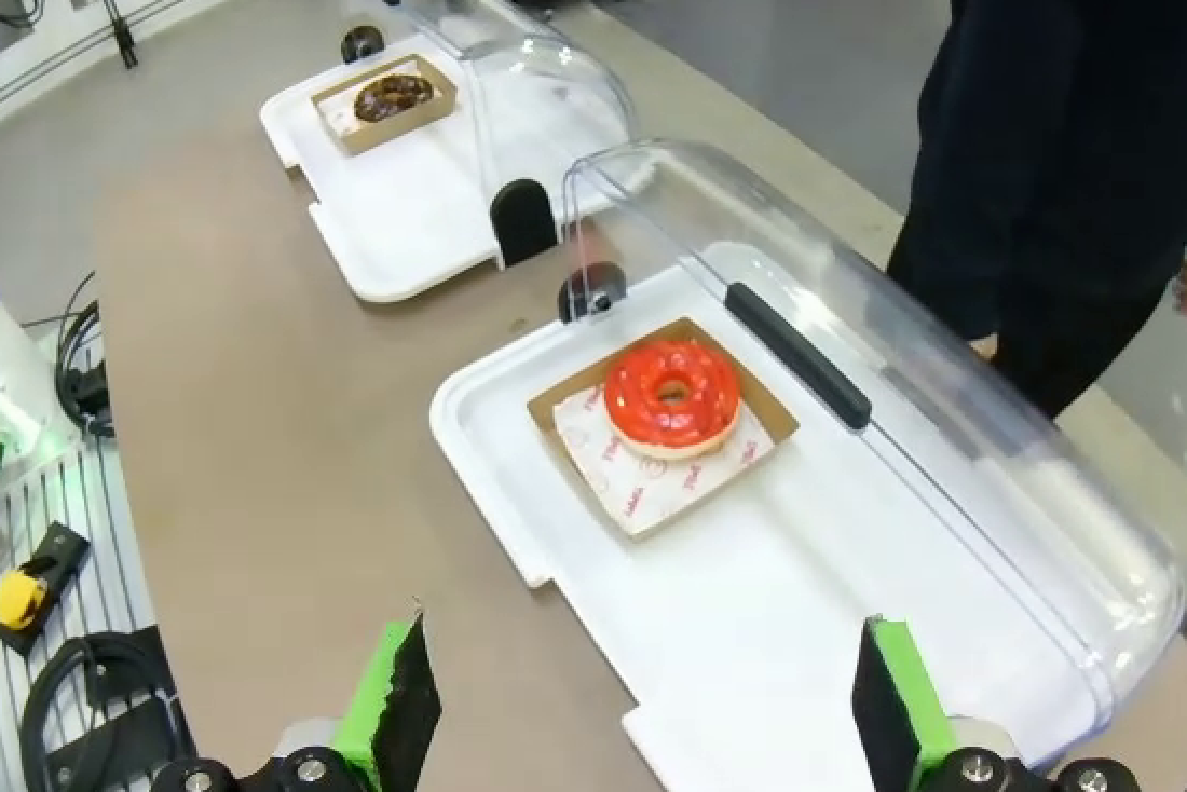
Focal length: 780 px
Sliding the red-glazed donut over to the cardboard box at [357, 134] would move it in the image in this vertical direction: up.
Which way the cardboard box at [357, 134] moves to reach the red-glazed donut, left or right in the image: right.
